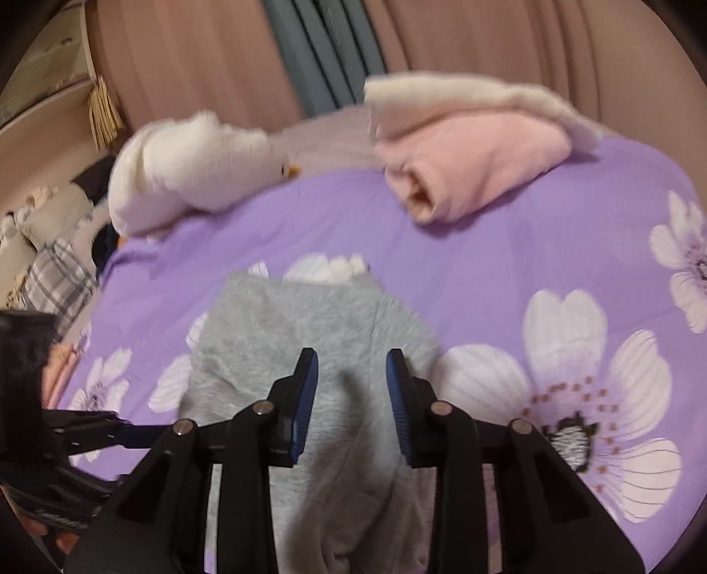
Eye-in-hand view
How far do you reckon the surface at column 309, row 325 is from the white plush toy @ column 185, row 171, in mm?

259 mm

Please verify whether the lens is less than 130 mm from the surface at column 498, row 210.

no

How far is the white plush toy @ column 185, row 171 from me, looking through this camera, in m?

0.270 m

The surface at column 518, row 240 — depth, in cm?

20.3 cm

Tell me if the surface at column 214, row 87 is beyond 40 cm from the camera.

yes

